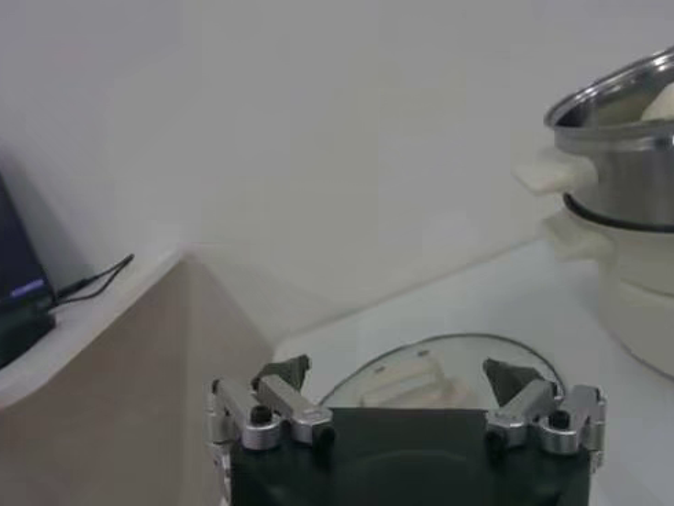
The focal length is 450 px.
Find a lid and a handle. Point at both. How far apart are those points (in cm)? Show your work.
Lid: at (428, 374), depth ≈ 40.7 cm
Handle: at (560, 172), depth ≈ 33.2 cm
Offset across the image ≈ 19.0 cm
Depth offset = 40.7 − 33.2 = 7.5 cm
Total distance = √(offset across the image² + depth offset²) = √(19.0² + 7.5²) = 20.4 cm
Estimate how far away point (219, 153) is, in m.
0.639
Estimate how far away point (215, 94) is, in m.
0.612
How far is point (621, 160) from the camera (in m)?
0.292
